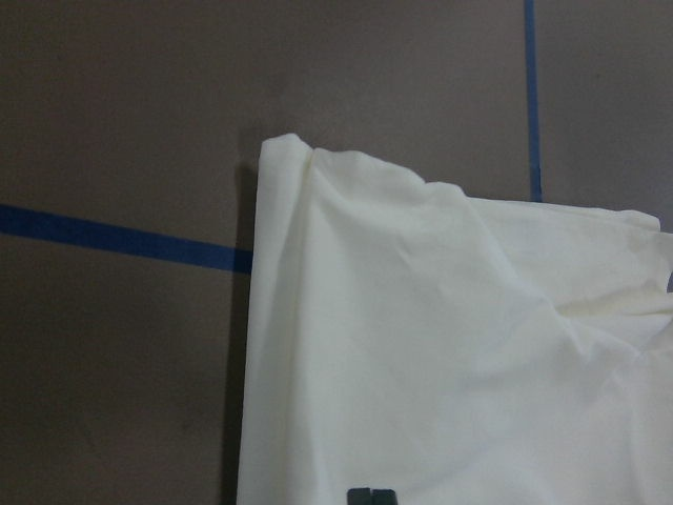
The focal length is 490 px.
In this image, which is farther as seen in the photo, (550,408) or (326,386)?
(550,408)

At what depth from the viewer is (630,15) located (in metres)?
0.42

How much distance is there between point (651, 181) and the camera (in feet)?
1.28

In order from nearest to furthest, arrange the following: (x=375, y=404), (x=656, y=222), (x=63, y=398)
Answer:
(x=63, y=398) < (x=375, y=404) < (x=656, y=222)

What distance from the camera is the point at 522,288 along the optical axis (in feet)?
0.91

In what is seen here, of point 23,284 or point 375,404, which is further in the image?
point 375,404

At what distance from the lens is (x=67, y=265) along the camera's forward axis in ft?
0.60

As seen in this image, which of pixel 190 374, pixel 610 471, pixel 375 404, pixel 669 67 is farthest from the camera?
pixel 669 67

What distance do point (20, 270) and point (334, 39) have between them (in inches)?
7.37

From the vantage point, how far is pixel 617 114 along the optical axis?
0.39 metres

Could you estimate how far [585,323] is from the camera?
306 millimetres

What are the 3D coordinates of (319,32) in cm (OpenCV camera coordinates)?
(-0.9, -11.8, 25.8)

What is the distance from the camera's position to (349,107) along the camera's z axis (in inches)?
10.20

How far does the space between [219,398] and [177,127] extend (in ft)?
0.38

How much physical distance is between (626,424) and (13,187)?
357mm

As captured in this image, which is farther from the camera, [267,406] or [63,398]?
[267,406]

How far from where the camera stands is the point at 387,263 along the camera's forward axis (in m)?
0.24

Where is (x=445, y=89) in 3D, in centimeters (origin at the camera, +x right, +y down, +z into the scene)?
(6.5, -10.0, 29.6)

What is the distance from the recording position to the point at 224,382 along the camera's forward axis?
202mm

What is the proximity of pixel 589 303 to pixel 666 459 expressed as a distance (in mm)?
120

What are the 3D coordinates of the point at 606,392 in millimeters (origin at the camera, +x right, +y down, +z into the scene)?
(170, 87, 307)

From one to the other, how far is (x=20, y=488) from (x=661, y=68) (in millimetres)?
540

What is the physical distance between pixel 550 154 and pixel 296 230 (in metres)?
0.21
